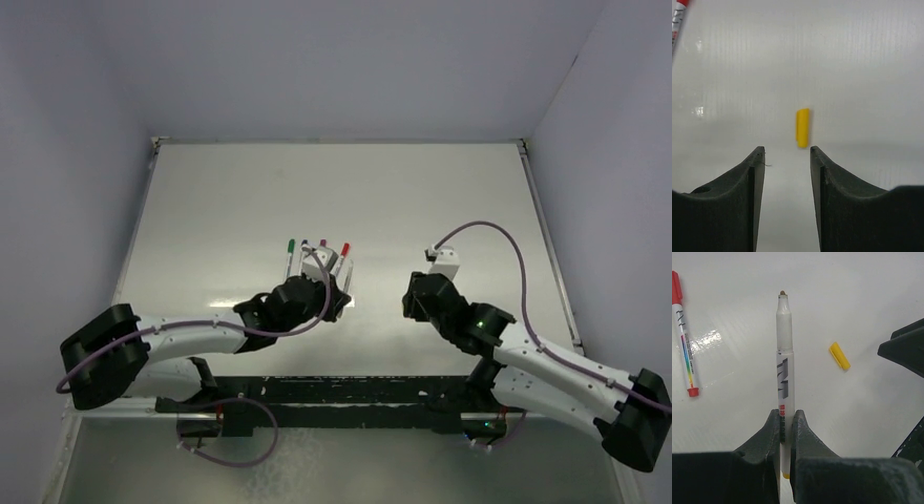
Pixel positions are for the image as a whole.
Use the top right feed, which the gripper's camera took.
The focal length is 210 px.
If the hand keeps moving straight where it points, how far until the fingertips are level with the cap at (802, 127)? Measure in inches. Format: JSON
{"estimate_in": 2.2}
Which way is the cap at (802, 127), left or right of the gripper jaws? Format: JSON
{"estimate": "right"}
